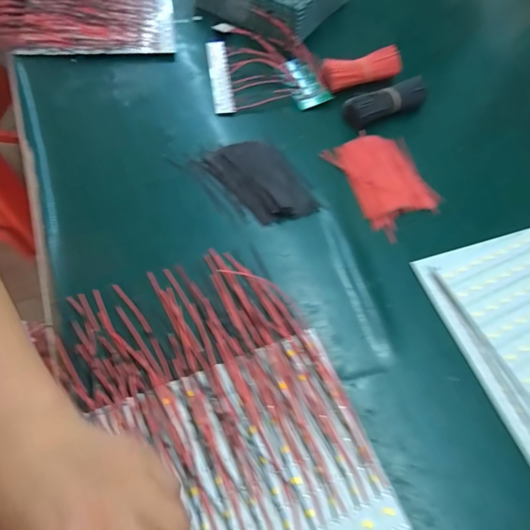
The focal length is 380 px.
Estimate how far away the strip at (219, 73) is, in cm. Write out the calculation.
Endpoints: (213, 41), (226, 114)
Physical span ~ 10.6 cm
Apparent span = sqrt((226 - 213)**2 + (114 - 41)**2) = 74 px
Distance from the camera = focal length * physical span / apparent span = 380 * 10.6 / 74 = 54.4 cm
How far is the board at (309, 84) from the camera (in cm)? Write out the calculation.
Endpoints: (294, 59), (317, 105)
Physical span ~ 7.5 cm
Apparent span = sqrt((317 - 294)**2 + (105 - 59)**2) = 51 px
Distance from the camera = focal length * physical span / apparent span = 380 * 7.5 / 51 = 55.9 cm
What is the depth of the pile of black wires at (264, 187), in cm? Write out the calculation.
Endpoints: (225, 146), (303, 216)
Physical span ~ 12.5 cm
Apparent span = sqrt((303 - 225)**2 + (216 - 146)**2) = 105 px
Distance from the camera = focal length * physical span / apparent span = 380 * 12.5 / 105 = 45.2 cm
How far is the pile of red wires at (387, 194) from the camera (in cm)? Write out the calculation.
Endpoints: (328, 149), (394, 241)
Physical span ~ 14.0 cm
Apparent span = sqrt((394 - 328)**2 + (241 - 149)**2) = 113 px
Distance from the camera = focal length * physical span / apparent span = 380 * 14.0 / 113 = 47.1 cm
